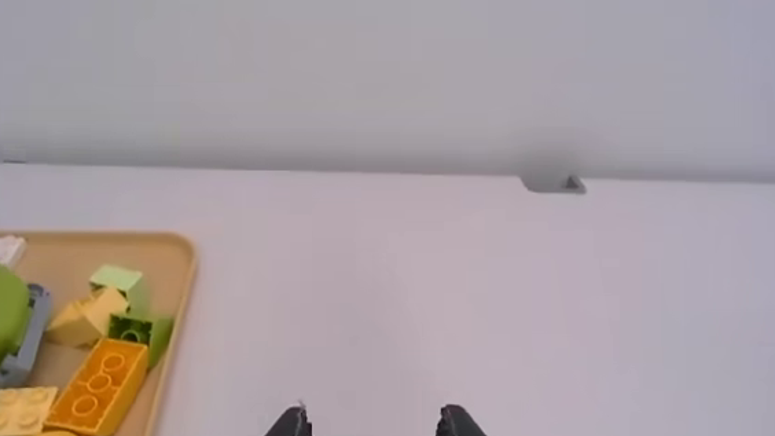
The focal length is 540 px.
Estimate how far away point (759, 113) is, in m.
0.59
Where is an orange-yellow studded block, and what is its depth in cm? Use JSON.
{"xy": [100, 389], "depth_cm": 32.7}
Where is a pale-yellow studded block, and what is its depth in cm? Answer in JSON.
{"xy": [10, 413], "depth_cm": 30.3}
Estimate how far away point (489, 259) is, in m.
0.47
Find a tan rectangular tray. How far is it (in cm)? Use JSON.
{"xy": [177, 267], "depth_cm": 43.6}
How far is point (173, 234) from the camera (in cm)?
45.5
